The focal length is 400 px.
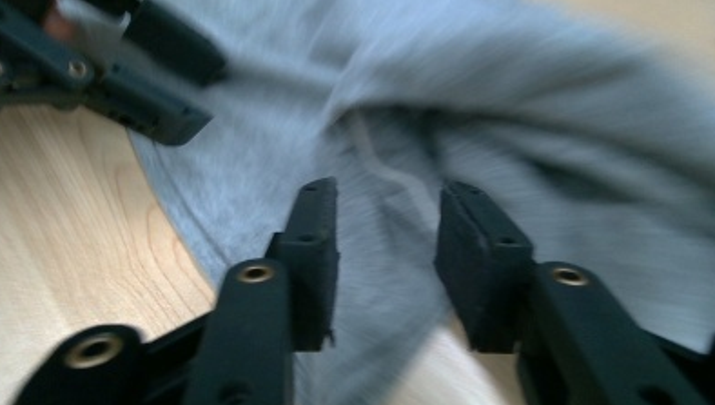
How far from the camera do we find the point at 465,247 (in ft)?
0.28

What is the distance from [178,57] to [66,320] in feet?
0.38

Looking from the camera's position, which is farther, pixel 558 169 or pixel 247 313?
pixel 558 169

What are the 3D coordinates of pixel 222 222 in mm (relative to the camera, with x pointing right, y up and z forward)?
(-56, -8, 162)

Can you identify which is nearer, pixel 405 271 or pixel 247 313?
pixel 247 313

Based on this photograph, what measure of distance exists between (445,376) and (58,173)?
18.0 cm

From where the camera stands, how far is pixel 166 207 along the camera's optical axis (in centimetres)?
16.4

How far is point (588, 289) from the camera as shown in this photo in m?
0.07

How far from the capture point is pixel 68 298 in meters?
0.14

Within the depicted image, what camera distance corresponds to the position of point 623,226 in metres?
0.17

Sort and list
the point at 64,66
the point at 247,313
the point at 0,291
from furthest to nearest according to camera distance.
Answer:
the point at 0,291
the point at 64,66
the point at 247,313

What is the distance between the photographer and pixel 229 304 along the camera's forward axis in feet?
0.21

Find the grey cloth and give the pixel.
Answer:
(516,98)

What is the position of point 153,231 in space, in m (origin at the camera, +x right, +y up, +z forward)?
(-0.083, -0.012, 0.159)

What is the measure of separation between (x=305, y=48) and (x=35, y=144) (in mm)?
137

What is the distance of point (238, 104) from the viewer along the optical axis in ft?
0.64

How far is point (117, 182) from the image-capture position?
0.17 m

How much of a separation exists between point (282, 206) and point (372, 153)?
4.9 cm
